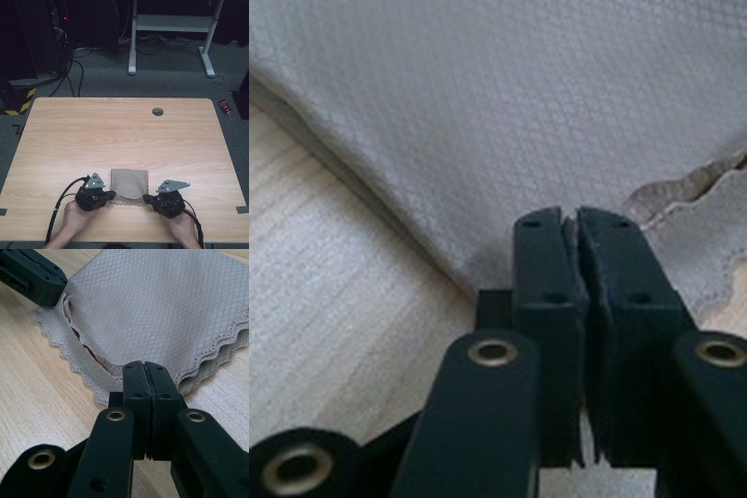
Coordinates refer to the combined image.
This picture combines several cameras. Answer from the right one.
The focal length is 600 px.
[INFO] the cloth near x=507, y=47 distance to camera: 0.130 meters
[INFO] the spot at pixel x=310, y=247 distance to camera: 0.116 meters
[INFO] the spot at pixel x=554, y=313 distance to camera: 0.075 meters
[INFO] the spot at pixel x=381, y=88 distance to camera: 0.112 meters
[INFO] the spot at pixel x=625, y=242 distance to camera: 0.088 meters
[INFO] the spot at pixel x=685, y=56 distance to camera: 0.147 meters
